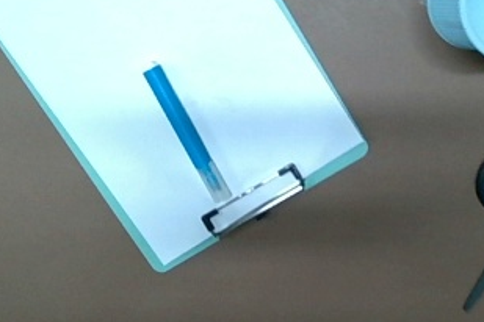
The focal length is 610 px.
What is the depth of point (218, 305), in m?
0.559
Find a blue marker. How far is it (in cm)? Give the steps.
Location: (157, 77)
Edges: (151, 69), (224, 200)
Apparent size = √((224 - 151)² + (200 - 69)²) = 150 px
Actual size ≈ 12.9 cm
Distance = focal length · actual size / apparent size = 610 · 12.9 / 150 = 52.5 cm
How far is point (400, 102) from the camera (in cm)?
51.8
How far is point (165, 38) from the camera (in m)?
0.507
